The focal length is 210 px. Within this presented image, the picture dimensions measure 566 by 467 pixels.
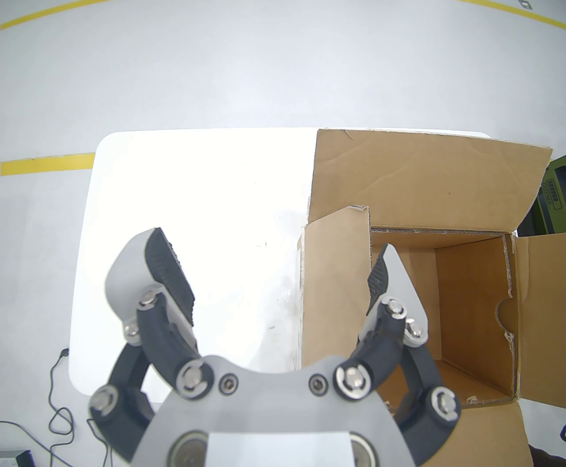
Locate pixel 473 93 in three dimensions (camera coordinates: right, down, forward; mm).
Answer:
(1259, -906, 1216)

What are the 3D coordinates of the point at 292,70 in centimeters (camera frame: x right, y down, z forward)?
(10.6, -101.0, 124.6)

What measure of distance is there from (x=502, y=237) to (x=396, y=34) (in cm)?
175.9

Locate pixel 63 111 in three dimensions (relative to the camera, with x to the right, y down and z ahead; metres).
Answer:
(-1.346, -0.789, 1.217)

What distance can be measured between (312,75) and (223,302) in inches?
55.38

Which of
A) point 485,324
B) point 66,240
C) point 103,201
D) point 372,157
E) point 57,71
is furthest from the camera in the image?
point 57,71

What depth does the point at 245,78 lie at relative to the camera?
4.050 ft

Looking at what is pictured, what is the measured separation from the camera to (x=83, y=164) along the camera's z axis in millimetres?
1179

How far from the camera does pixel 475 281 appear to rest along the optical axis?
13.13 inches

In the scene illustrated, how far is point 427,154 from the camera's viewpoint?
9.17 inches

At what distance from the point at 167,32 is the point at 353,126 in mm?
1392

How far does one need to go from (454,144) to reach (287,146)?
332 millimetres

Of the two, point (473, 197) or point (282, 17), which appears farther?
point (282, 17)

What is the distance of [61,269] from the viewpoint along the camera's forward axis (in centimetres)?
106.5

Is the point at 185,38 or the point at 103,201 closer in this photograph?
the point at 103,201

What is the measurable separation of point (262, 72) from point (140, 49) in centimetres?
84.4

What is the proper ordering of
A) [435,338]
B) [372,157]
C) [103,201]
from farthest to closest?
[103,201] → [435,338] → [372,157]

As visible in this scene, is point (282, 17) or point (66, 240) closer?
point (66, 240)

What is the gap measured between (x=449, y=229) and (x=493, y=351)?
0.202 meters

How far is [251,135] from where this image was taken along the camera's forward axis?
1.618 feet

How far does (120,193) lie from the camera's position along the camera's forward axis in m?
0.475

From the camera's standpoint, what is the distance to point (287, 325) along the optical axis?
0.423 m

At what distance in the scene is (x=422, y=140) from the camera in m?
0.225
